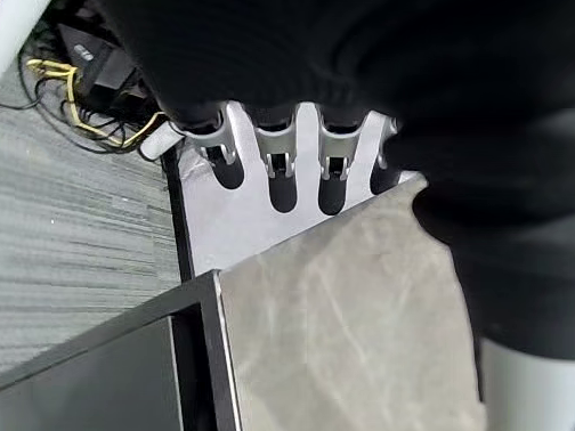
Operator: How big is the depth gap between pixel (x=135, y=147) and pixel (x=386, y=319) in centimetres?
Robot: 76.6 cm
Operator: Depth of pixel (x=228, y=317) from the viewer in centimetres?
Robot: 22.6 cm
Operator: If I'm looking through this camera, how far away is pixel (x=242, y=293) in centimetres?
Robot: 22.5 cm
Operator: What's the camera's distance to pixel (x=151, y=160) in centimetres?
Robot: 96.5 cm
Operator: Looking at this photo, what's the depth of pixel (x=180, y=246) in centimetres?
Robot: 88.8 cm
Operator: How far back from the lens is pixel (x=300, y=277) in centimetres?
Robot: 20.2 cm
